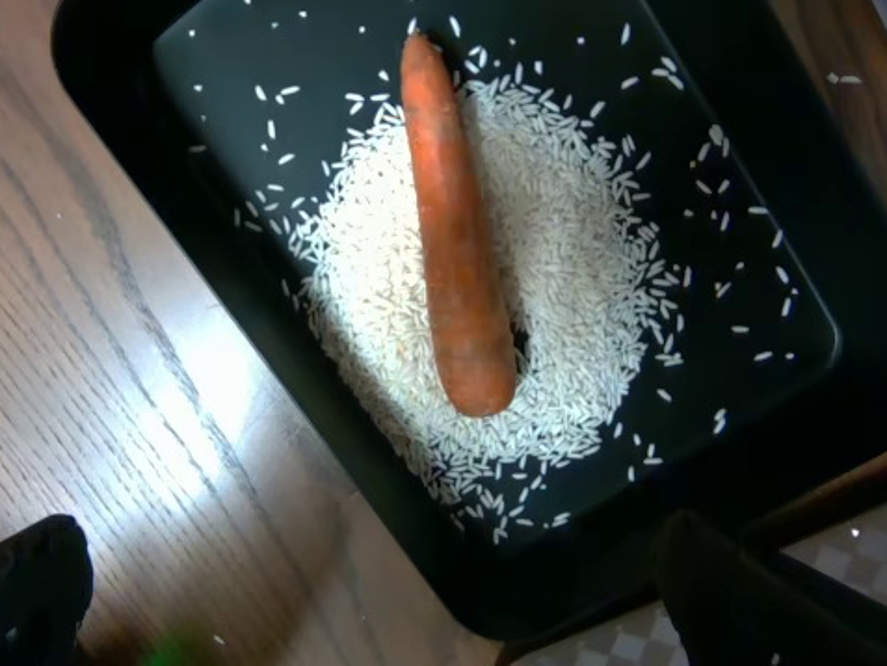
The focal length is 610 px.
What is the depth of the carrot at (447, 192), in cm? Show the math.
Physical size ≈ 13.0 cm
Opposite edges: (421, 35), (484, 413)
Size in the image = sqrt((484 - 421)^2 + (413 - 35)^2) = 383 px
Depth = focal length * physical size / size in the image = 610 * 13.0 / 383 = 20.7 cm
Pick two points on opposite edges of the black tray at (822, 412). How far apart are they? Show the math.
Physical size ≈ 18.7 cm
Opposite edges: (262, 352), (783, 38)
Size in the image = sqrt((783 - 262)^2 + (352 - 38)^2) = 608 px
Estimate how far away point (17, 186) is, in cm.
24.3
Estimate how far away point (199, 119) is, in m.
0.227
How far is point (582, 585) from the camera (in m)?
0.224
